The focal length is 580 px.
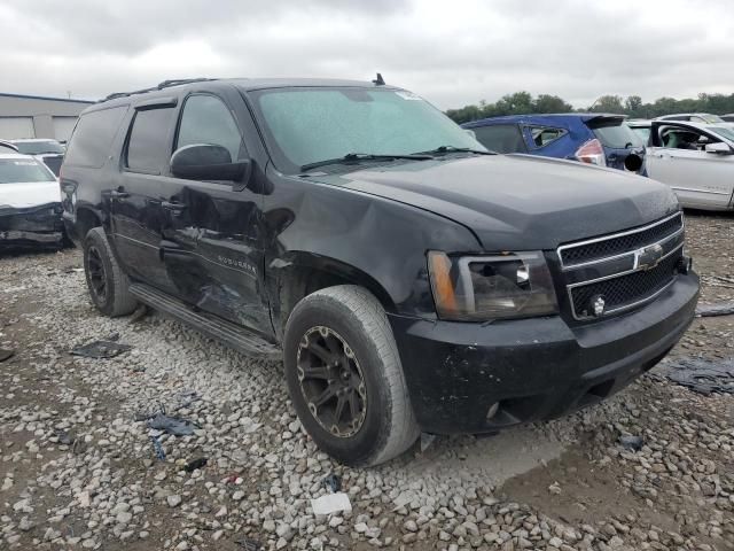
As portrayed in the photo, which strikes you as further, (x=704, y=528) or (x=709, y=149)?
(x=709, y=149)

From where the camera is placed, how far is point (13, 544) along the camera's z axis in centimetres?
238

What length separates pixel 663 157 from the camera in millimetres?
9594

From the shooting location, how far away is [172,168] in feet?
10.0

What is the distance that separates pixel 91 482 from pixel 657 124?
10290 millimetres

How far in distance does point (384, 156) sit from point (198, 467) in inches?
74.7

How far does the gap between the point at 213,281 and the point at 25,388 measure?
1552mm

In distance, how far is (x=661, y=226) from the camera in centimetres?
268

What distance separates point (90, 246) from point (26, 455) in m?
2.51

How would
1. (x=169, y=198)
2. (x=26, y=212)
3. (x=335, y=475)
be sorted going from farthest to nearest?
1. (x=26, y=212)
2. (x=169, y=198)
3. (x=335, y=475)

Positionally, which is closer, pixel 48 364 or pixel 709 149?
pixel 48 364

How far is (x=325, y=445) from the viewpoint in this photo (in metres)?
2.77

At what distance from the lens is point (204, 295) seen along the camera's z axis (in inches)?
142

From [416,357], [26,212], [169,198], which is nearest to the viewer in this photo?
[416,357]

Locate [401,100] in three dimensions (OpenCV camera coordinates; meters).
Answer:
(0.24, -1.19, 3.92)

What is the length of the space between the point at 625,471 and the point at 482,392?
0.99 meters

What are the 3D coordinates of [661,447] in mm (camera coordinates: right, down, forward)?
(1438, 838, 2830)

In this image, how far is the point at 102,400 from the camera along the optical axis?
3598 mm

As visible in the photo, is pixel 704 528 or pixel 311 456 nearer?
pixel 704 528

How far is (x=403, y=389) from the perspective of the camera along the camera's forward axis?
2.38 m

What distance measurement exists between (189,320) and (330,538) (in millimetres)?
1890

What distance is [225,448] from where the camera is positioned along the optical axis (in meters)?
3.01

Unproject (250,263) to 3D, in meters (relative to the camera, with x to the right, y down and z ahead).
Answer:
(-0.62, -0.06, 3.06)
